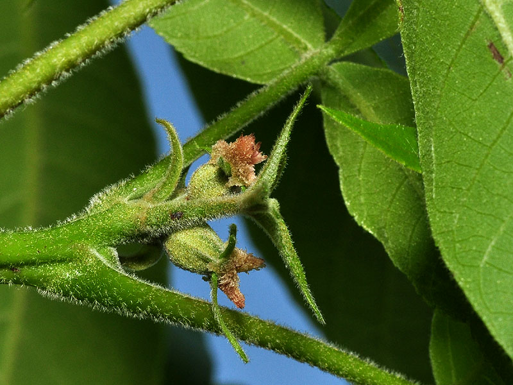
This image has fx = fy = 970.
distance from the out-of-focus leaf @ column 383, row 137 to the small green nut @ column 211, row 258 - 3 centimeters.
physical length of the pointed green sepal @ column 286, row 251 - 2 centimeters.
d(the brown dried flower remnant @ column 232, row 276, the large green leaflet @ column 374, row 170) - 5 centimeters.
